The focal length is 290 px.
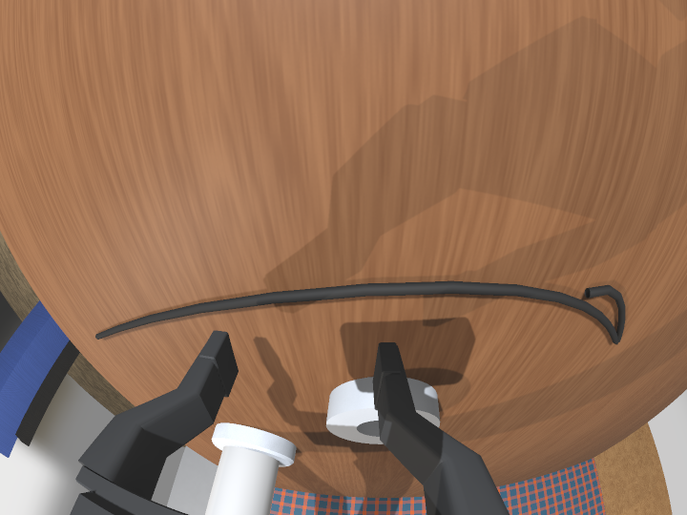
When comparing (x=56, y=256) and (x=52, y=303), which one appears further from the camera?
(x=52, y=303)

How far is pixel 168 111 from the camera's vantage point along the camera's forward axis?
0.07 m

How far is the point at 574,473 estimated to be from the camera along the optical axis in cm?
46.8

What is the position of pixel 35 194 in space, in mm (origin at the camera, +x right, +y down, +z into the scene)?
(-175, -36, 90)

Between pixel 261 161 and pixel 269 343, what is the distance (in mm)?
91

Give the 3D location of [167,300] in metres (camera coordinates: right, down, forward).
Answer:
(-0.089, 0.022, 0.124)

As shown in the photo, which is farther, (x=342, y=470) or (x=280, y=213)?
(x=342, y=470)

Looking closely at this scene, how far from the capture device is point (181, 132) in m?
0.07

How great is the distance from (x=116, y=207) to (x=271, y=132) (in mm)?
79

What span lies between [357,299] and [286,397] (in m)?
0.11

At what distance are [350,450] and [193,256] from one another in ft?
0.81

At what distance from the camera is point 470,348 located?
0.411 feet

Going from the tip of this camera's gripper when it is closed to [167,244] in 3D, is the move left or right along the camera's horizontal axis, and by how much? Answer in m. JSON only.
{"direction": "left", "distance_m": 0.057}

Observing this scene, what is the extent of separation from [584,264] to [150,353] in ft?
0.85

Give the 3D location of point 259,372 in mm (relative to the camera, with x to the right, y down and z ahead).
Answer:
(-50, 68, 154)

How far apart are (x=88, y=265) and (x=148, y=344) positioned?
69 mm

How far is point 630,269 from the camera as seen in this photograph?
3.49 inches

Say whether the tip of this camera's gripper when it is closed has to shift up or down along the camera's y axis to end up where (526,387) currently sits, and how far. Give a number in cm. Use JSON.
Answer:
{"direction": "down", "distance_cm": 4.9}

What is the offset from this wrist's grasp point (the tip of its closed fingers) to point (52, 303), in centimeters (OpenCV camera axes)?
(-24.2, 0.2, 5.2)

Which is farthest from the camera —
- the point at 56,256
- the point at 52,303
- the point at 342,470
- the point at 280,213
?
the point at 342,470

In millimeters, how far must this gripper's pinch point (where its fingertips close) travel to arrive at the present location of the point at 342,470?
329

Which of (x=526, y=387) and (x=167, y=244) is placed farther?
(x=526, y=387)

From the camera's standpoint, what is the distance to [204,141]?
0.08m

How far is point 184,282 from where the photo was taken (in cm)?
11.5

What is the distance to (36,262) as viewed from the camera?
0.414 feet

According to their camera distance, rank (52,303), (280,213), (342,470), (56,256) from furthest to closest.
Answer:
1. (342,470)
2. (52,303)
3. (56,256)
4. (280,213)

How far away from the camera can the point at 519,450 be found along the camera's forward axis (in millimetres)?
260
